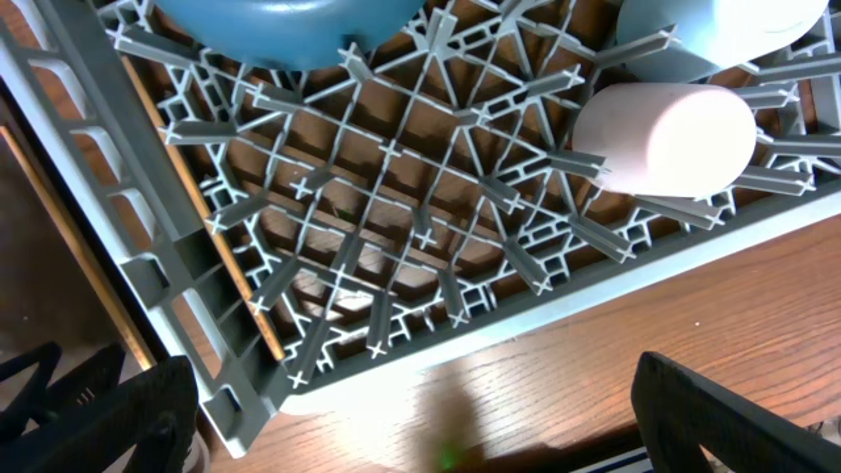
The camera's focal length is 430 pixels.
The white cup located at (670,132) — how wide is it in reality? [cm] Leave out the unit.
6.0
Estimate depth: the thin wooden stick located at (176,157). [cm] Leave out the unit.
29.5
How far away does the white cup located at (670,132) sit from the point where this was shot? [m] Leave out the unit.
0.216
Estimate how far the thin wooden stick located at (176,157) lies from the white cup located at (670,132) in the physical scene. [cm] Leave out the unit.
30.7
